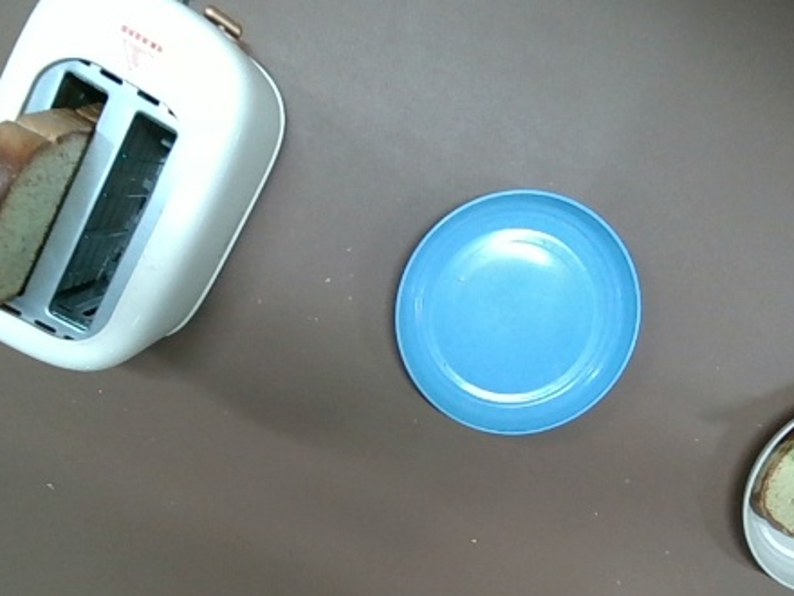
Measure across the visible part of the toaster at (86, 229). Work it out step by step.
Real size ≈ 21.7 cm
Edge pixels: (30, 355), (187, 8)
Apparent size = √((187 - 30)² + (355 - 8)²) = 381 px
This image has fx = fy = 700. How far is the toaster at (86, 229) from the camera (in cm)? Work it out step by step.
Distance = focal length · real size / apparent size = 700 · 21.7 / 381 = 39.9 cm
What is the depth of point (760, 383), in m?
0.614
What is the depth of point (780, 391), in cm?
61.7
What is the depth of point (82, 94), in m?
0.402
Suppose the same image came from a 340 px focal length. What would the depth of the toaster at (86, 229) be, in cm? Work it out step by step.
Distance = focal length · real size / apparent size = 340 · 21.7 / 381 = 19.4 cm
